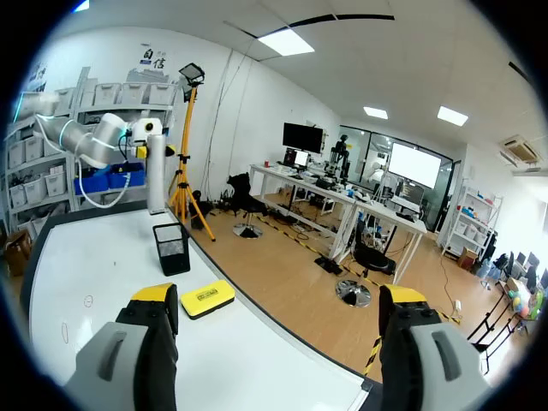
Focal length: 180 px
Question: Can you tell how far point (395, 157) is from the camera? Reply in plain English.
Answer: The camera sees point (395, 157) at a depth of 5.5 feet.

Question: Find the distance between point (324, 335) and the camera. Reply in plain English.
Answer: Point (324, 335) is at a depth of 3.4 feet.

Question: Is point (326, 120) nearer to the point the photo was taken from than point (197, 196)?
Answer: no

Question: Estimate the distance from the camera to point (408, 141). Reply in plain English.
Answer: The depth at point (408, 141) is 13.4 feet.

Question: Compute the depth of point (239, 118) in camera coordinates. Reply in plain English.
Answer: In this image, the depth of point (239, 118) is roughly 8.7 feet.

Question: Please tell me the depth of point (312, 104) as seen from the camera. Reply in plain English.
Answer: Point (312, 104) is at a depth of 13.0 feet.

